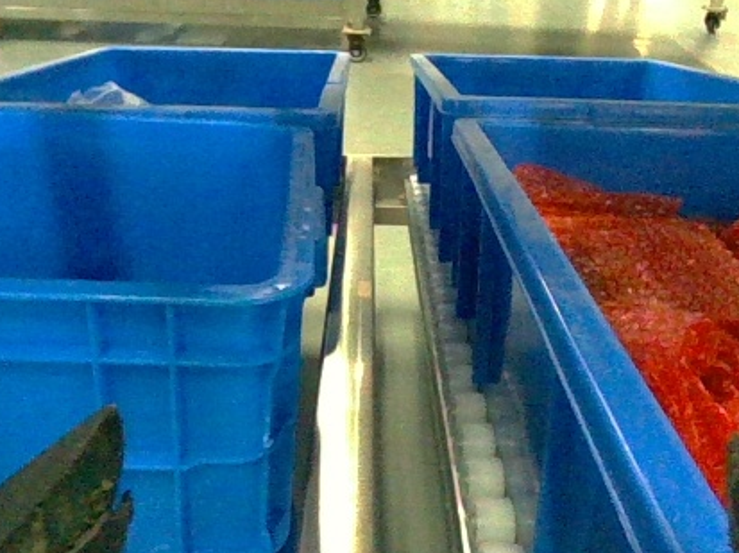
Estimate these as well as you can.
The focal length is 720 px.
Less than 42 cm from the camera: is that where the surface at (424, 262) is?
No
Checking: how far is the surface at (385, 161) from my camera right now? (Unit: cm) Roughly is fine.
107 cm
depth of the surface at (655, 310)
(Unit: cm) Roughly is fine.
40 cm
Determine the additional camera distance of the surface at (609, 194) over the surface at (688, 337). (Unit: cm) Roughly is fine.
17 cm
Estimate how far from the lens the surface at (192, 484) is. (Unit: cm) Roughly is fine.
30 cm
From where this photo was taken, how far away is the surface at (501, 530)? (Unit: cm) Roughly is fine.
40 cm
